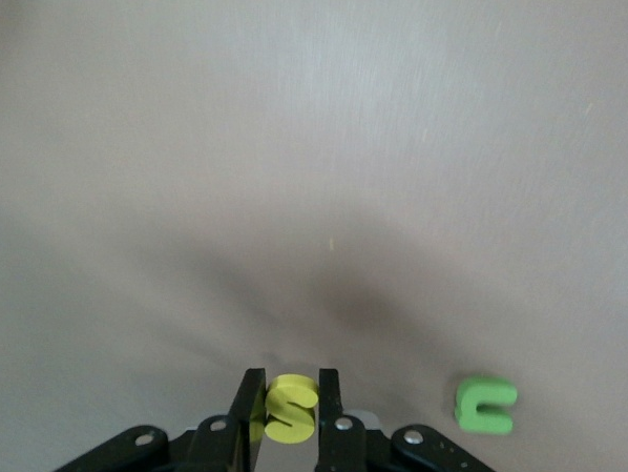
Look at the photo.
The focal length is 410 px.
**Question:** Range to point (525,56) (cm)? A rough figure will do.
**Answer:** 16 cm

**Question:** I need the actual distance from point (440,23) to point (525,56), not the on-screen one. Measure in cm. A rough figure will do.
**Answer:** 4 cm

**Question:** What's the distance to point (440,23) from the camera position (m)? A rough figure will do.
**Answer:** 0.16 m

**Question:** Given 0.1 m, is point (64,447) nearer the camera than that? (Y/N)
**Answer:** N

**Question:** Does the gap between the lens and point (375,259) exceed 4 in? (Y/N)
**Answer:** Y

